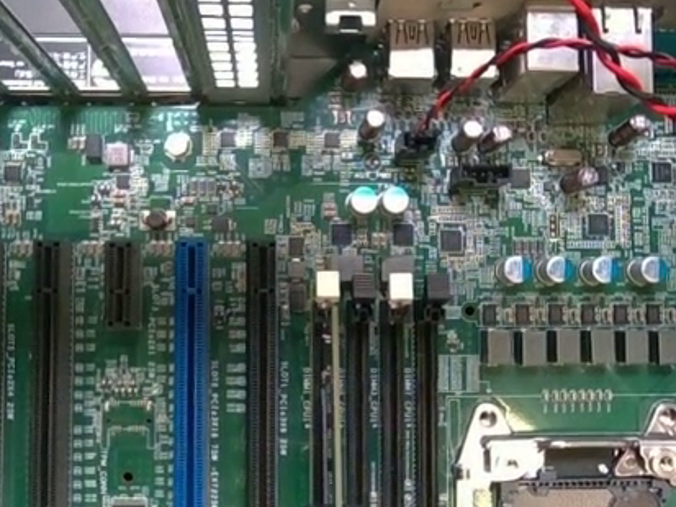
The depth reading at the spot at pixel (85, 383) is 185 millimetres.
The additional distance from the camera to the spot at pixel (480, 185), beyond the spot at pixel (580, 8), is 100 millimetres.
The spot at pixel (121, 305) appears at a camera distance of 183 millimetres.
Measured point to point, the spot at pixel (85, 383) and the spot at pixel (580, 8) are 159 millimetres apart.
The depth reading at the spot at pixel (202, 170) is 195 millimetres.
